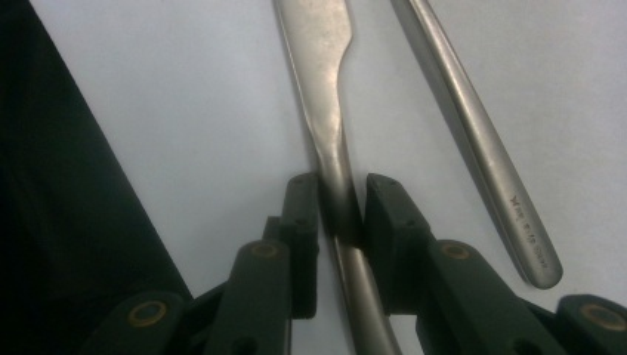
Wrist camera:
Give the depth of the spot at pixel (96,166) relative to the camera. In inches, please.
It's roughly 4 inches from the lens.
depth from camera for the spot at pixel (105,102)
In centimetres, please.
Its depth is about 10 centimetres.
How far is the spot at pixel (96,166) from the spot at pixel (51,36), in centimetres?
Roughly 4 centimetres in a straight line.
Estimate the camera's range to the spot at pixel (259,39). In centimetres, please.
Roughly 10 centimetres from the viewpoint.
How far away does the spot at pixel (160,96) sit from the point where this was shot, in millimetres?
103 millimetres.
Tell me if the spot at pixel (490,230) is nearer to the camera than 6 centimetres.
No.
